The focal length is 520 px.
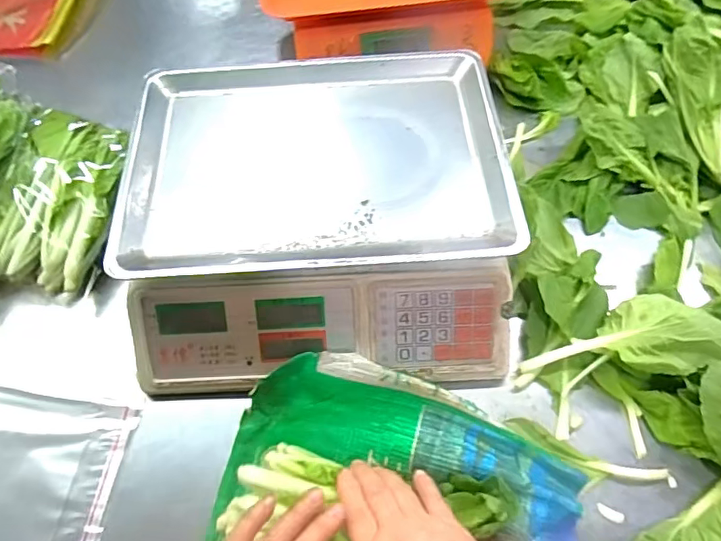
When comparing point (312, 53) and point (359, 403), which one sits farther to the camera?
point (312, 53)

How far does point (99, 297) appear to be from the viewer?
0.55 meters

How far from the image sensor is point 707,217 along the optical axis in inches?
22.39

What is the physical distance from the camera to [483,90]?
1.657 feet

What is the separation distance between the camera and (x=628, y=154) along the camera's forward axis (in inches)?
22.27

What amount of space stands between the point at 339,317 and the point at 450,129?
207mm

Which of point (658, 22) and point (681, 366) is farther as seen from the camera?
point (658, 22)

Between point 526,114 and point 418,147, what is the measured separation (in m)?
0.23

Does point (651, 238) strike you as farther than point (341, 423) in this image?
Yes

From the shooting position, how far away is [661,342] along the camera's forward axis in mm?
445

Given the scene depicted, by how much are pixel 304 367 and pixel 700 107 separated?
492 millimetres

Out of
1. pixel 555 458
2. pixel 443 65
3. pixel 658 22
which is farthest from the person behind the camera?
pixel 658 22

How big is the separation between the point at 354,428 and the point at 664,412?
10.48 inches

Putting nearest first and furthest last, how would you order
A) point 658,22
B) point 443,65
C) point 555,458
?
point 555,458 < point 443,65 < point 658,22

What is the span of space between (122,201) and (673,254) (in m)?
0.53

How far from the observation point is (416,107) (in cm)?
51.1

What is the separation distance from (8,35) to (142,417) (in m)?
0.59

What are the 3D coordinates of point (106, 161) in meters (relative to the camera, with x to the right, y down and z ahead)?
(-0.257, -0.110, 0.521)

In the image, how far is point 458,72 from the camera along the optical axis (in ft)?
1.71

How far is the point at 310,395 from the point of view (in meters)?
0.44

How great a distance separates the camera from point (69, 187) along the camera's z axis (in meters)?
0.50

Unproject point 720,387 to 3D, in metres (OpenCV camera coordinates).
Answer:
(0.286, 0.094, 0.420)

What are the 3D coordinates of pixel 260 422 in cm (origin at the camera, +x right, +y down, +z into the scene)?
(-8.4, 12.8, 43.7)
